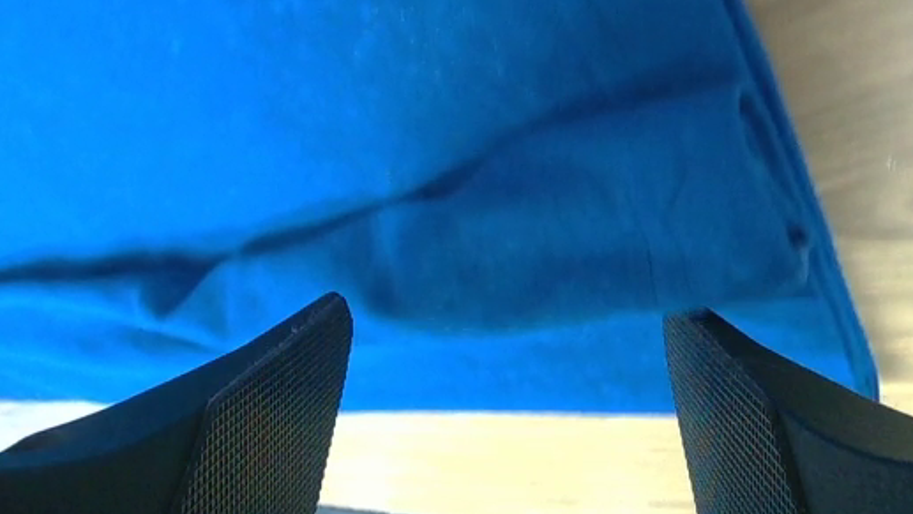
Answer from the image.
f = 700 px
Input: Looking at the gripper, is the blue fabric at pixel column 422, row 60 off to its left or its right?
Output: Left.
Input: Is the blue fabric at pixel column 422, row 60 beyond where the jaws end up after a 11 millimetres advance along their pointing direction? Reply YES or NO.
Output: YES.
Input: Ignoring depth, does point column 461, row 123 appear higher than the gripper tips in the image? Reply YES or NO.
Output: YES.
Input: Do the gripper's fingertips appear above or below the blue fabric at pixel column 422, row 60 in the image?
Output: Below.
